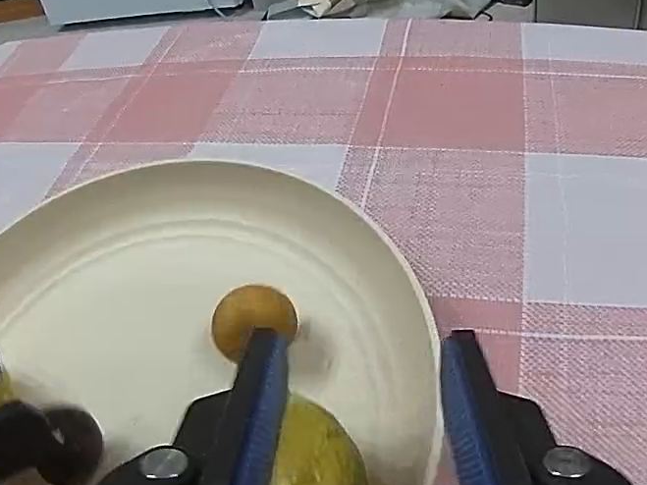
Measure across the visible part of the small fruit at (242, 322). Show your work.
Physical size ≈ 2.6 cm
Edge pixels: (212, 335), (291, 302)
Apparent size = √((291 - 212)² + (335 - 302)²) = 86 px
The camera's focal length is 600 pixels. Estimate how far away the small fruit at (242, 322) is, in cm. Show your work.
Depth = focal length · physical size / apparent size = 600 · 2.6 / 86 = 18.1 cm
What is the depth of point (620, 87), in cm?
26.2
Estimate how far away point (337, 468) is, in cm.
11.9
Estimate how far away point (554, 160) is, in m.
0.23
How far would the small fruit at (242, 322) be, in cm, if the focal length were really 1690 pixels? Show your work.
Depth = focal length · physical size / apparent size = 1690 · 2.6 / 86 = 51.1 cm
